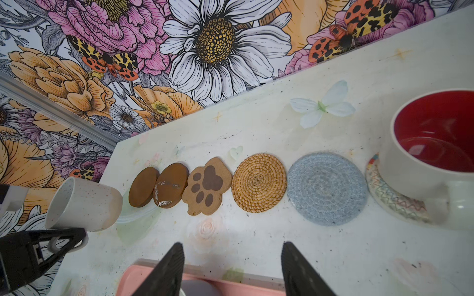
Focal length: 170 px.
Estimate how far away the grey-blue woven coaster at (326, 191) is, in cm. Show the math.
Actual size: about 10.4 cm
Edge pixels: (327, 152), (327, 225)
Size in the image = 225 - 152 = 73 px
Distance from the camera = focal length * actual size / size in the image = 170 * 10.4 / 73 = 24.2 cm
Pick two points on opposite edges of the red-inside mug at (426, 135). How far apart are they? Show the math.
Actual size: about 10.9 cm
Edge pixels: (426, 94), (426, 207)
Size in the image = 207 - 94 = 113 px
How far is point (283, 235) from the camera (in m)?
0.25
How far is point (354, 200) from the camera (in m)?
0.22
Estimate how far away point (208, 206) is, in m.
0.33
